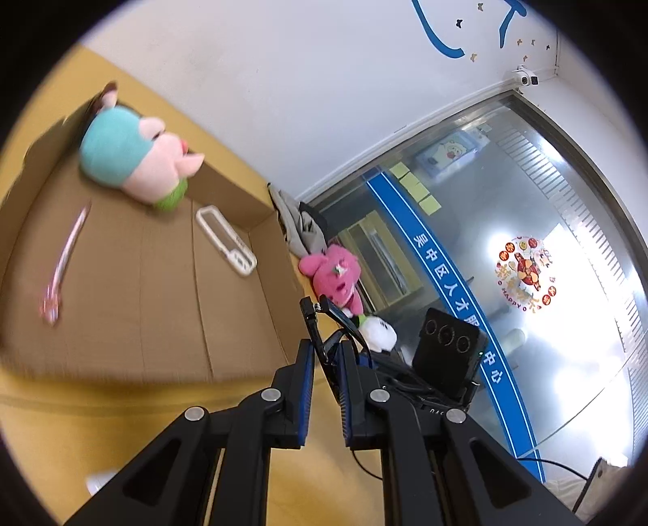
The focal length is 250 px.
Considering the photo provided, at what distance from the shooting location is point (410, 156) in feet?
3.466

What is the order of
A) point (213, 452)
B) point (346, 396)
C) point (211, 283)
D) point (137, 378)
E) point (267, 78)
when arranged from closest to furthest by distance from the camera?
1. point (213, 452)
2. point (346, 396)
3. point (137, 378)
4. point (211, 283)
5. point (267, 78)

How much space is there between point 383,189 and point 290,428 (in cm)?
114.7

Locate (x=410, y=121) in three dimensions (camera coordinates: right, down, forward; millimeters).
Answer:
(381, -720, 917)

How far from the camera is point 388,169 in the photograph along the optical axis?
1.086m

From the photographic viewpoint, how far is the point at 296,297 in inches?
17.18

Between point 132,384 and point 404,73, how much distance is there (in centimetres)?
113.9

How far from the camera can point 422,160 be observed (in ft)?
3.383

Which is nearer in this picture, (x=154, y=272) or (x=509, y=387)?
(x=154, y=272)

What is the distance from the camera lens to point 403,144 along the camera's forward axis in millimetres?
1024

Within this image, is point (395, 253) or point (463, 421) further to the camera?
point (395, 253)

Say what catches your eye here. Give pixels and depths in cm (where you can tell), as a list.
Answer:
- pink plush (336, 274): 68.8 cm
- glass wall (526, 243)
- small white toy (378, 332): 69.5 cm
- shallow cardboard box (244, 323): 37.1 cm
- pink pen (65, 263)
- clear phone case (224, 238)

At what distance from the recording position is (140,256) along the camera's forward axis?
0.793 ft

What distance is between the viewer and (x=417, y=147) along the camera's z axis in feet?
3.391

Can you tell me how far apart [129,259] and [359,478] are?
0.526m

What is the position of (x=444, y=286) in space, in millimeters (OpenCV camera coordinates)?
(452, 23, 881)

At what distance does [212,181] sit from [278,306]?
0.855 feet

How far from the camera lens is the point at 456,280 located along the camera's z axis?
2.829 feet
